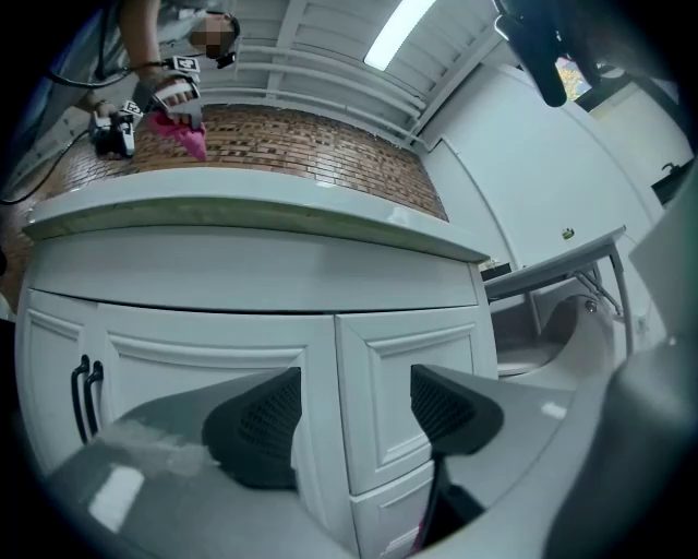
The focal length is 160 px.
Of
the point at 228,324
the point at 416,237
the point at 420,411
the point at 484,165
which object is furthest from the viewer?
the point at 484,165

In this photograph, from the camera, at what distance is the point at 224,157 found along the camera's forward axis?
2.175 feet

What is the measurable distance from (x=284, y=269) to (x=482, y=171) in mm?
1626

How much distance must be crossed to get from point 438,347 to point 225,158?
1.234m

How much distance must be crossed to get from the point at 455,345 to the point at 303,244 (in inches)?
10.54

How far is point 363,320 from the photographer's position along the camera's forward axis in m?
0.178

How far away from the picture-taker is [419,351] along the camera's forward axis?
198 millimetres

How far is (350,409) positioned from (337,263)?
160mm

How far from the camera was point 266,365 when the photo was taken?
0.132 metres

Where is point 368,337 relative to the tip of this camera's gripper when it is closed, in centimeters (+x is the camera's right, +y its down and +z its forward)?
(1.0, 0.9, 6.4)

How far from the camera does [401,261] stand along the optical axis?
0.761 ft

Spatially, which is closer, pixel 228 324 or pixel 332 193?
pixel 228 324

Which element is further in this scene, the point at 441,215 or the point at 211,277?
the point at 441,215

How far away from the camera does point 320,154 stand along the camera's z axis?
0.930 m

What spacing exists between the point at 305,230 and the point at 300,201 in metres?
0.039

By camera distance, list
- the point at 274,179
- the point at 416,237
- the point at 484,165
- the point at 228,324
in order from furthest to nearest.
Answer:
the point at 484,165
the point at 416,237
the point at 274,179
the point at 228,324

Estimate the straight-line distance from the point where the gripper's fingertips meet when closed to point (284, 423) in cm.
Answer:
6.5

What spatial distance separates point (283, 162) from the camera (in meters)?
0.801

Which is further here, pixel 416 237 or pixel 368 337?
pixel 416 237

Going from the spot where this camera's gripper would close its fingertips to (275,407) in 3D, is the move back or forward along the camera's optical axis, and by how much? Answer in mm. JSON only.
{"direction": "back", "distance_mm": 49}

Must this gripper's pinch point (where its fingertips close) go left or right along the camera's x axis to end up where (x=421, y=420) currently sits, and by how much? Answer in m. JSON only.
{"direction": "right", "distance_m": 0.030}

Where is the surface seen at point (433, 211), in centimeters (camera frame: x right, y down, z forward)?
(67.9, -57.3, 121.9)

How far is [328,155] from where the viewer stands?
95.7cm

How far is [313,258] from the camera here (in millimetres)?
182

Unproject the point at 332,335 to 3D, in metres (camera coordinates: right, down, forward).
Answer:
(-0.019, 0.056, 0.161)

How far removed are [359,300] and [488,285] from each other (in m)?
0.586

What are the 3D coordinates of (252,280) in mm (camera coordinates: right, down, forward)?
(-98, 0, 149)
